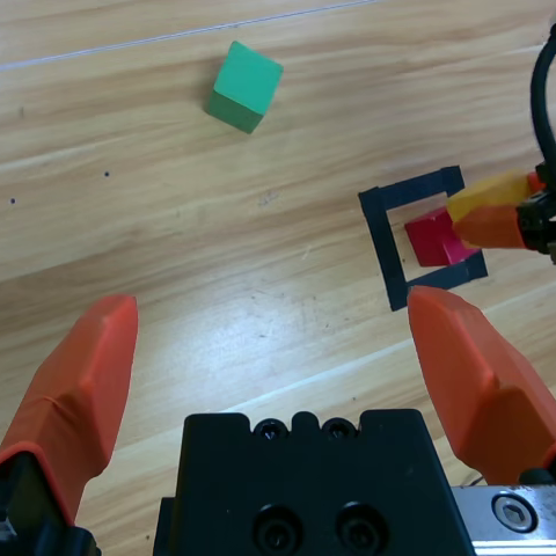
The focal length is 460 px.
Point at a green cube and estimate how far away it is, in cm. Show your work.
Position in the image: (248, 80)
Endpoints: (229, 124), (259, 54)
Apparent span = sqrt((259 - 229)**2 + (124 - 54)**2) = 76 px
Actual span ~ 5.3 cm
Distance = focal length * actual span / apparent span = 460 * 5.3 / 76 = 32.1 cm
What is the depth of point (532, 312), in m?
0.41
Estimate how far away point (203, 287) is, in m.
0.35
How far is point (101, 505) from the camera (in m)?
0.33
